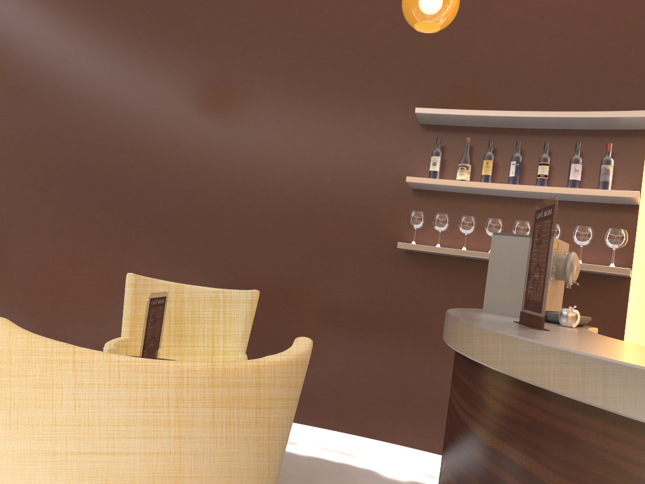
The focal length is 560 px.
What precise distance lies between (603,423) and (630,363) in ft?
0.54

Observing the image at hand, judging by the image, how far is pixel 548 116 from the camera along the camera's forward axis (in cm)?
327

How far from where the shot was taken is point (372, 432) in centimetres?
372

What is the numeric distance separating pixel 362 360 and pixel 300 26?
7.87 feet

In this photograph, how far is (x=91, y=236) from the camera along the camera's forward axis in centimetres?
400

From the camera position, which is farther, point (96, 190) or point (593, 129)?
point (96, 190)

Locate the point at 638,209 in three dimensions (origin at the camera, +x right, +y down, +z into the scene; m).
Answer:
(1.83, -0.19, 3.23)

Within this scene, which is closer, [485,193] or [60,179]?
[485,193]

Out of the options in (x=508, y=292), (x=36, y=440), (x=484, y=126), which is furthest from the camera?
(x=484, y=126)

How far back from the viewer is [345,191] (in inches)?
153

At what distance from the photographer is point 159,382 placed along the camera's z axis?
1039 millimetres

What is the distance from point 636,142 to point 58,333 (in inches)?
157

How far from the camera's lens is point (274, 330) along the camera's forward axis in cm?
391

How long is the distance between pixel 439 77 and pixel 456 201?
861mm

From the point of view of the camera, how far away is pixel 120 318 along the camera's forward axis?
398 cm

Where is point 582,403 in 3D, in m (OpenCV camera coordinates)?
(0.56, 0.34, 1.19)

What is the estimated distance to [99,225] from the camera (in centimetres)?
400

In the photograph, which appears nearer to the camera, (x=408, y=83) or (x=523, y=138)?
(x=523, y=138)

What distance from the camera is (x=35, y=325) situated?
396 cm

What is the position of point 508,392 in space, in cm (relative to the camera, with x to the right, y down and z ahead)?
(48, 39, 143)

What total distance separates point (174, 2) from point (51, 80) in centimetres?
105

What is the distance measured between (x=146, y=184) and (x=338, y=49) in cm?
168

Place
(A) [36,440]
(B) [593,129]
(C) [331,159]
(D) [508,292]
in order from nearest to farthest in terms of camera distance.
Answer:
(A) [36,440], (D) [508,292], (B) [593,129], (C) [331,159]
